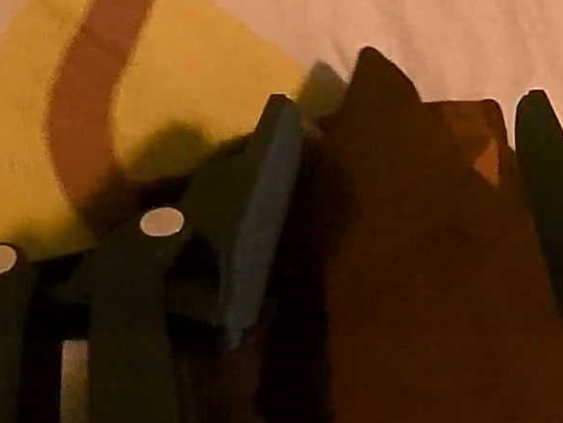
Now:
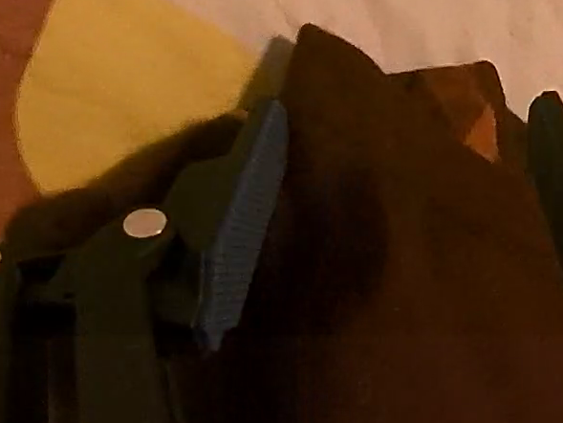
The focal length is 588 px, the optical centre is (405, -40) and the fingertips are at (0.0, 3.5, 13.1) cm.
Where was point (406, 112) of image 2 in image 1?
[431, 137]
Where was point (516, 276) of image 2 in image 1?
[512, 286]
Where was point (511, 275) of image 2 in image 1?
[508, 284]
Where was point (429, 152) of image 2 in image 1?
[439, 170]
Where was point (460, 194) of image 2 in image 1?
[470, 212]
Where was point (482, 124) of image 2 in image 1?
[487, 154]
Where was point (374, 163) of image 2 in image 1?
[390, 174]
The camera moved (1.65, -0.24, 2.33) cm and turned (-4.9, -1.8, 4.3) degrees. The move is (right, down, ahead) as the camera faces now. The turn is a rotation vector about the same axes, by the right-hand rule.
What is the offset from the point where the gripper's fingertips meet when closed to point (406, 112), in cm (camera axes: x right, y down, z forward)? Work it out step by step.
Match in image 1: (431, 137)
Lens distortion: small
Corrected for the turn = (431, 137) rotated by (4.9, 1.8, -4.3) degrees = (460, 81)
Disparity in x = 460 - 406 = 54 px
Pixels from centre = 460 - 405 = 55 px
Depth = (focal length * move right - pixels from centre * move ahead) / disparity = (588 * 1.65 - 55 * 2.33) / 54 = (970.2 - 128.15) / 54 = 842.05 / 54 = 15.6 cm
Right of the camera = (x - centre x) * depth / focal length = (406 - 405) * 15.6 / 588 = 0.0 cm
Down from the camera = (y - centre y) * depth / focal length = (112 - (-40)) * 15.6 / 588 = 4.0 cm
From the fingertips = (right, down, depth) - fingertips = (0.0, 4.0, 15.6) - (0.0, 3.5, 13.1) = (0.0, 0.5, 2.5) cm
Would closing now pinch that exact spot? no
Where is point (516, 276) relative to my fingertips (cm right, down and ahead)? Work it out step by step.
Match in image 1: (512, 286)
Lens distortion: too large to triangulate
Estimated depth: about 16.4 cm
Right of the camera: about 3.5 cm
Down from the camera: about 10.0 cm
From the fingertips = (right, down, depth) - fingertips = (3.5, 10.0, 16.4) - (0.0, 3.5, 13.1) = (3.5, 6.5, 3.3) cm
Would closing now pinch that exact spot? no
